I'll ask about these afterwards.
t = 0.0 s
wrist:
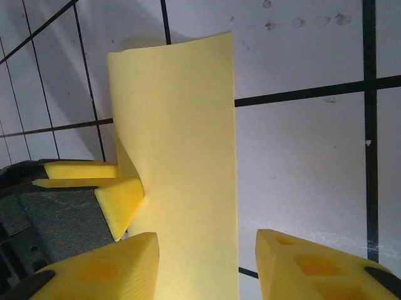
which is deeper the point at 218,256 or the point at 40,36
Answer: The point at 40,36
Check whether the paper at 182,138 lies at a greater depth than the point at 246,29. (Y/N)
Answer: Y
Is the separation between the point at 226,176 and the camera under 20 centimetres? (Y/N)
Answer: Y
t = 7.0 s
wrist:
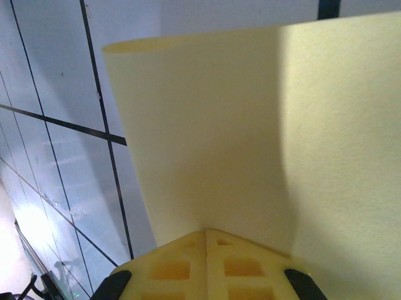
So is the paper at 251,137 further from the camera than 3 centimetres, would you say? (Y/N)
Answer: Y
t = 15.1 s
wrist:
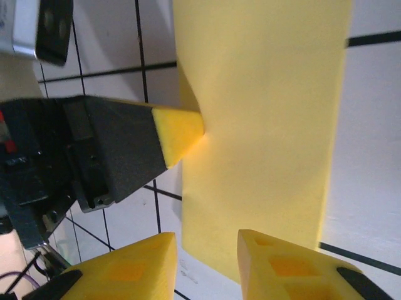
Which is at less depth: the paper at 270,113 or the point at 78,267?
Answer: The point at 78,267
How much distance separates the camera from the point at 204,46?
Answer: 14.9 centimetres
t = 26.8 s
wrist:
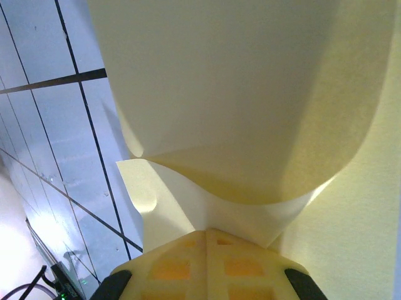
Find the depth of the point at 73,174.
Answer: 19.2 centimetres
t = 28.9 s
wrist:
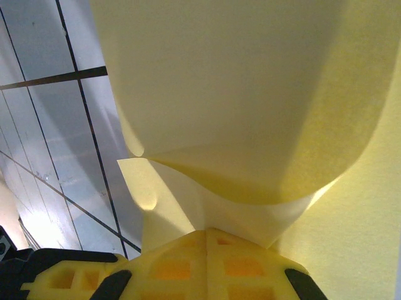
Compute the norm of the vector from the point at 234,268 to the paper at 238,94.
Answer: 4.8 centimetres
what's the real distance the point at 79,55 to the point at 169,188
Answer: 7.8 centimetres
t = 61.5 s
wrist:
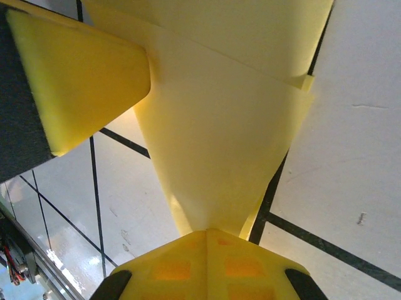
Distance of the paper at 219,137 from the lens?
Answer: 8.2 centimetres
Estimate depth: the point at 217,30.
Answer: 7.1 centimetres
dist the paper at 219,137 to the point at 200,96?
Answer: 1.5 centimetres
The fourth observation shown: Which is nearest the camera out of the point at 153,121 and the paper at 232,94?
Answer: The paper at 232,94
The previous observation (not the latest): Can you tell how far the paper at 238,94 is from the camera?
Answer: 6.4 centimetres
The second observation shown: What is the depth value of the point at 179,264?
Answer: 7.1 centimetres
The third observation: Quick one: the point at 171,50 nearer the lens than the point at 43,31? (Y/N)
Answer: N
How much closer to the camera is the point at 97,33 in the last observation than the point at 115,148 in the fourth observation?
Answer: 5.6 centimetres
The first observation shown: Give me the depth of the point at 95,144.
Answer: 22.7 centimetres
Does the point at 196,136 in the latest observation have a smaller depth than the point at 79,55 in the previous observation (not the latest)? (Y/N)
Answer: Y
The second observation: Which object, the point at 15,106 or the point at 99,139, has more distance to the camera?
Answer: The point at 15,106
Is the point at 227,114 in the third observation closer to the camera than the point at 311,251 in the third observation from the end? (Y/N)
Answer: N
